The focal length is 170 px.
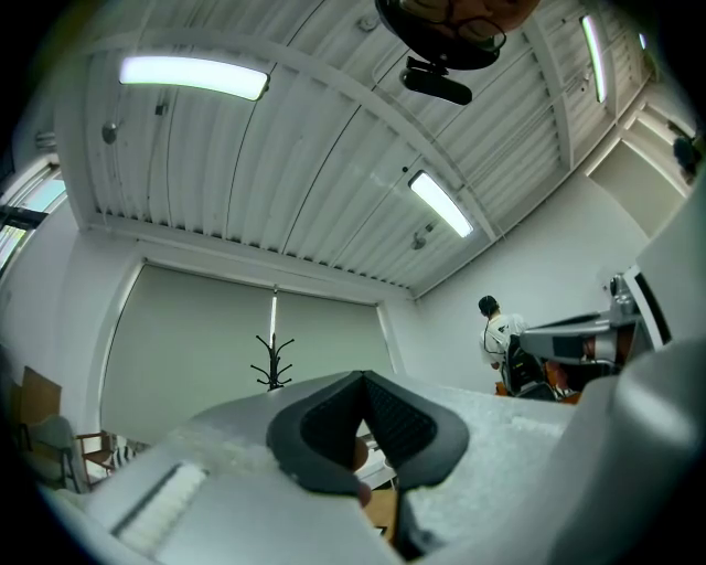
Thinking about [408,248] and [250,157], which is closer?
[250,157]

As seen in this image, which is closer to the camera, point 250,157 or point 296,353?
point 250,157

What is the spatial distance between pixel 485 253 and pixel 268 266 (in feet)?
11.20

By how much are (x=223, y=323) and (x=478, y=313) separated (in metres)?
3.57

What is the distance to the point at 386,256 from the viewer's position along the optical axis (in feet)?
8.02

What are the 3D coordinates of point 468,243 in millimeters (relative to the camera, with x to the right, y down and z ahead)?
(1950, -696, 2498)

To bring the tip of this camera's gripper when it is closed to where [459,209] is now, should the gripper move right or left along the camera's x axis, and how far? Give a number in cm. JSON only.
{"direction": "right", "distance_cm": 105.9}

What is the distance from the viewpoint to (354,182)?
1464 millimetres

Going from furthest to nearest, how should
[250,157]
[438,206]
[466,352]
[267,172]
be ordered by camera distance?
[466,352] > [438,206] > [267,172] > [250,157]

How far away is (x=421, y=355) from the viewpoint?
255.6cm

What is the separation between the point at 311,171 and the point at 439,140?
1.24 meters

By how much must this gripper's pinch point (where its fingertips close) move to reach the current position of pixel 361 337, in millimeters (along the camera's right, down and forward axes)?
(83, 733, 2254)

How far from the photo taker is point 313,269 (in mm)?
2215

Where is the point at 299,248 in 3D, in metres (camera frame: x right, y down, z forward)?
(-0.707, -0.444, 2.030)

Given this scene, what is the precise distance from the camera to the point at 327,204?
63.38 inches

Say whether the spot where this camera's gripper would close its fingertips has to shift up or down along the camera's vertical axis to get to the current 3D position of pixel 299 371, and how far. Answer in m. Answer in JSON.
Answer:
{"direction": "down", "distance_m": 0.900}

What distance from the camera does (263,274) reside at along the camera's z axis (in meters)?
1.89

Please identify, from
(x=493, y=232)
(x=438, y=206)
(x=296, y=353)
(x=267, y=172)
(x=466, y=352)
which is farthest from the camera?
(x=466, y=352)

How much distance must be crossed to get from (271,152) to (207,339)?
1.82 m

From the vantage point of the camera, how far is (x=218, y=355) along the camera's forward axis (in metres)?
1.26

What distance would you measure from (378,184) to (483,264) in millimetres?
2307

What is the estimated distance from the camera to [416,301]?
339.4cm

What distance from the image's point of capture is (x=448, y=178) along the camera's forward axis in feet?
4.37

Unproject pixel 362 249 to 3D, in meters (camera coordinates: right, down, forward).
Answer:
(0.101, -0.464, 2.249)

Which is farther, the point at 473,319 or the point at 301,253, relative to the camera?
the point at 473,319

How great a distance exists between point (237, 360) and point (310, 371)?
2.545 ft

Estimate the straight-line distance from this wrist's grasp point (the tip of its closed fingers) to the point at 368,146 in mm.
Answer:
1657
